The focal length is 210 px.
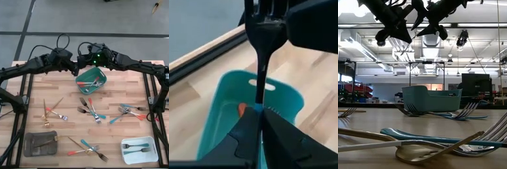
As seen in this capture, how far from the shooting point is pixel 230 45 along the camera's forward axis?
45.7 centimetres

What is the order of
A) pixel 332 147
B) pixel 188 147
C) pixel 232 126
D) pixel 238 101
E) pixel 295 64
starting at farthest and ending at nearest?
pixel 295 64, pixel 332 147, pixel 238 101, pixel 232 126, pixel 188 147

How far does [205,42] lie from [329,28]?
5.159ft

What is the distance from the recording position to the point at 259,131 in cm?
7.9

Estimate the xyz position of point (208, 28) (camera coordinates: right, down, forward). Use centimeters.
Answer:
(-36.1, -44.1, 164.6)

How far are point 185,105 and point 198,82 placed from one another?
2.07 inches

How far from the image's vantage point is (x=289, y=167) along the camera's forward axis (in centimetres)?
6.5

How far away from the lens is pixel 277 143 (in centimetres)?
7.5

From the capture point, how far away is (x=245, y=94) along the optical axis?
392mm

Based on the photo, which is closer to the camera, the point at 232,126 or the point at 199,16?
the point at 232,126

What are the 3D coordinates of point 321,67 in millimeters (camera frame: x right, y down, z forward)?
(167, -43, 532)

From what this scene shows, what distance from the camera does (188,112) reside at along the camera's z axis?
36.4 cm

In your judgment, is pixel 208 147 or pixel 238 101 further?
pixel 238 101

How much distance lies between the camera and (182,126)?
0.35m

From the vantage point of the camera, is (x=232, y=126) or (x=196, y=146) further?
(x=232, y=126)

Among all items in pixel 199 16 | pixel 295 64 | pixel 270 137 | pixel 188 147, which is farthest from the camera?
pixel 199 16

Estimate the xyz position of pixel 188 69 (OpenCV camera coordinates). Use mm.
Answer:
(-122, -28, 391)

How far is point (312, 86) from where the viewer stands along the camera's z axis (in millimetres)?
489

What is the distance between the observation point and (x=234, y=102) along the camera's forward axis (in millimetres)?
396

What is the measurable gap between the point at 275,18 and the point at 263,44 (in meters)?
0.01

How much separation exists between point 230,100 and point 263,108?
11.51 inches

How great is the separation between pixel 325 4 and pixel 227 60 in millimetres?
393
